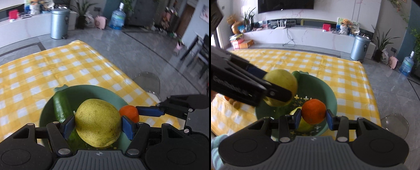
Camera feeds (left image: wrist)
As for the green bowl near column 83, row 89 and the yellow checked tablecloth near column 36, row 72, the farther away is the yellow checked tablecloth.
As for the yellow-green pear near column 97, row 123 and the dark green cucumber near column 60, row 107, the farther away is the dark green cucumber.
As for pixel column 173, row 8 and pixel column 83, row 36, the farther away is pixel column 173, row 8.
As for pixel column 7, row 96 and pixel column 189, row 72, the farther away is pixel column 189, row 72.
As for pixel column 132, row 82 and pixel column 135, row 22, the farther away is pixel column 135, row 22.
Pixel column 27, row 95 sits 30 centimeters from the camera.
